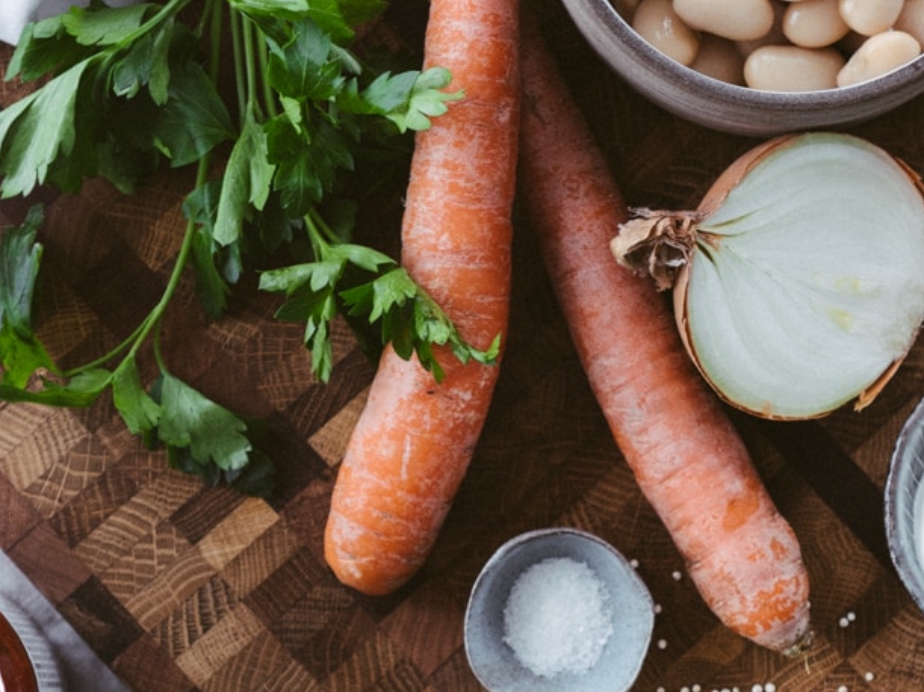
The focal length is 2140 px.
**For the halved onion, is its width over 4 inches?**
No

